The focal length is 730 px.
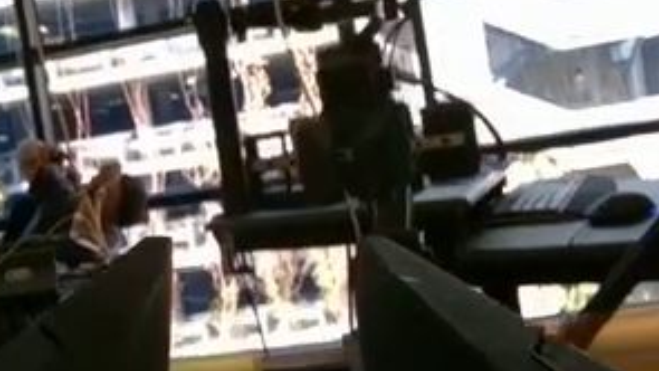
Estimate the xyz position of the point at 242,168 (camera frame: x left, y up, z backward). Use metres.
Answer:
(0.158, 0.030, -1.287)

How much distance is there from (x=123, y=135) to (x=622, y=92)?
2.306m

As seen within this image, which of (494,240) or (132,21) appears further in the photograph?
(132,21)

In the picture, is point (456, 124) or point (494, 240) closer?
point (456, 124)

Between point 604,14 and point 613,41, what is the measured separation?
0.128 m

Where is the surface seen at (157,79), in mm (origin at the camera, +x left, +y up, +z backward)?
(832, 511, -3394)

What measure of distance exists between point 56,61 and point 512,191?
2.608m

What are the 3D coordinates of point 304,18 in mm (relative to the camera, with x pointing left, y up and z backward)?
(53, 335, -1455)

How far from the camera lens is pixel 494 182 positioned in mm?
1364

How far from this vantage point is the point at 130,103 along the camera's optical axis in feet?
11.147

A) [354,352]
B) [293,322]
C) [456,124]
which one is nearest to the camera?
[456,124]

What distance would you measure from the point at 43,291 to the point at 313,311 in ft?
5.025

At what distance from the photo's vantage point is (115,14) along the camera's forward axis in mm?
3371

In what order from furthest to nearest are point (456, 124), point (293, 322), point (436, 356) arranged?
point (293, 322), point (456, 124), point (436, 356)

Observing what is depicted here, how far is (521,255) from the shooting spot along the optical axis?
1077 mm

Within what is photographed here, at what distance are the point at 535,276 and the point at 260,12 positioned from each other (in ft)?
2.219

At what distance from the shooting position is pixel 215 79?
1.293 m

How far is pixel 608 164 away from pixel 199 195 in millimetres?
1869

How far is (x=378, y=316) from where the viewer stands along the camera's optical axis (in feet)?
0.319

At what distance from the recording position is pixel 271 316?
3286 mm

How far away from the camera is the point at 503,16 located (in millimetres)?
3503

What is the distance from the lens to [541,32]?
11.491 feet

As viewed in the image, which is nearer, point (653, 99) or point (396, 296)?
point (396, 296)
